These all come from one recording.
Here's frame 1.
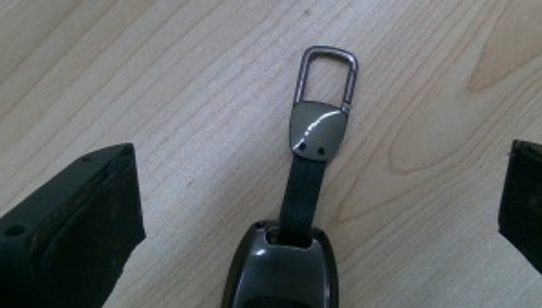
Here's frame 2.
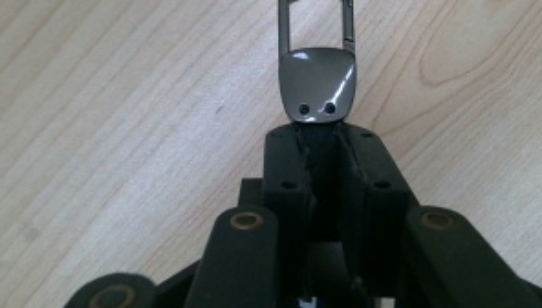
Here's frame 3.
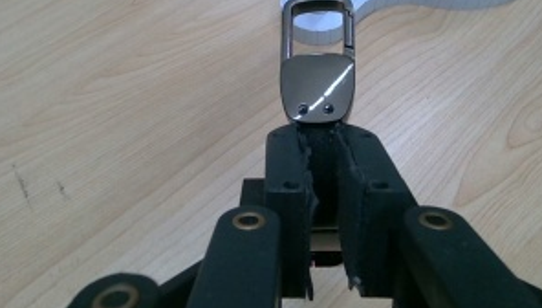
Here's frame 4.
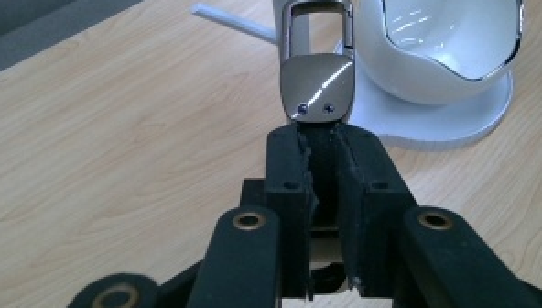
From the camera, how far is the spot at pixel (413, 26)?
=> The z-distance from the camera to the spot at pixel (413, 26) is 37.0 cm.
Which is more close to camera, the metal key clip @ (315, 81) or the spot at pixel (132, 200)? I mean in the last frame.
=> Depth-wise, of the metal key clip @ (315, 81) and the spot at pixel (132, 200), the nearer is the metal key clip @ (315, 81).
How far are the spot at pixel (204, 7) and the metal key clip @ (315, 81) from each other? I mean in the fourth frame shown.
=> A straight line from the spot at pixel (204, 7) to the metal key clip @ (315, 81) would be 11.3 cm long.
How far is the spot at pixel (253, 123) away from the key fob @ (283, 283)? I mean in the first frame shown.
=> The actual distance between the spot at pixel (253, 123) and the key fob @ (283, 283) is close to 5.9 cm.
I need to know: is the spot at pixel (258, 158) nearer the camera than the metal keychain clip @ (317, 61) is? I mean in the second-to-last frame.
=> no
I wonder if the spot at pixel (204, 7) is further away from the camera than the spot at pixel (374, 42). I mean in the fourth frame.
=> no
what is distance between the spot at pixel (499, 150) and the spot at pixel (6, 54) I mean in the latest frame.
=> Measured in 3D, the distance from the spot at pixel (499, 150) to the spot at pixel (6, 54) is 157.4 cm.
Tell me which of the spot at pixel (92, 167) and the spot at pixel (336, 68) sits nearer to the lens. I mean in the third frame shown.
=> Of the spot at pixel (92, 167) and the spot at pixel (336, 68), the lower depth value goes to the spot at pixel (336, 68).
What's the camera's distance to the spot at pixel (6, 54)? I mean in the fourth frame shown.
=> The range from the camera to the spot at pixel (6, 54) is 138.5 cm.
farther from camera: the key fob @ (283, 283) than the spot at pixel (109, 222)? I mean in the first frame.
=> yes
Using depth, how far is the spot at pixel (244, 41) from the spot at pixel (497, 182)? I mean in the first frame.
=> Going straight from the spot at pixel (244, 41) to the spot at pixel (497, 182) covers 11.0 cm.
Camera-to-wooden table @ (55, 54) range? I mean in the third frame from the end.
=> The image puts the wooden table @ (55, 54) at a depth of 15.1 cm.
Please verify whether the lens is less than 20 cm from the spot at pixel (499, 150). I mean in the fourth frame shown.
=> no
